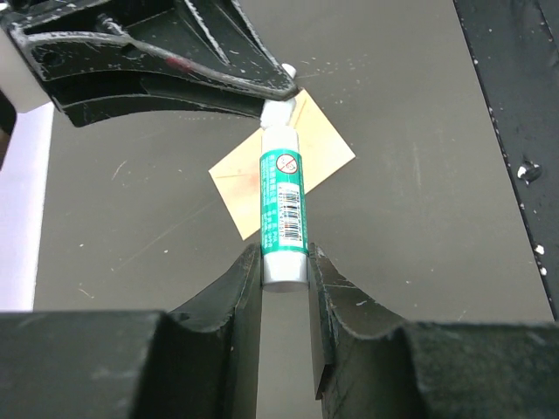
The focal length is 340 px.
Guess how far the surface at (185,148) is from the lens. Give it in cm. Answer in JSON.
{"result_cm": 48.4}

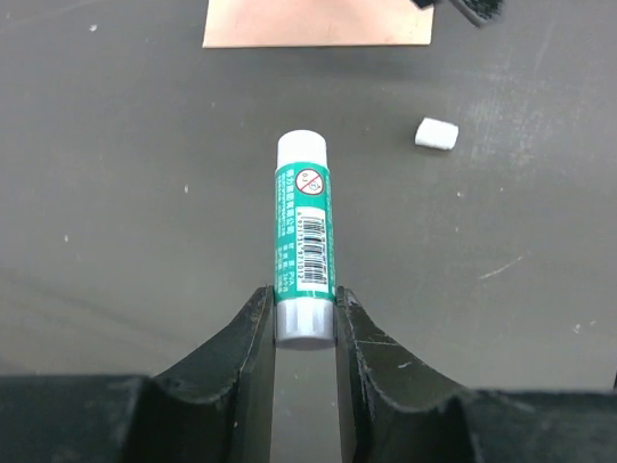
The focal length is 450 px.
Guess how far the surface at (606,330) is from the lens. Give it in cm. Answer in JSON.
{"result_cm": 24.6}

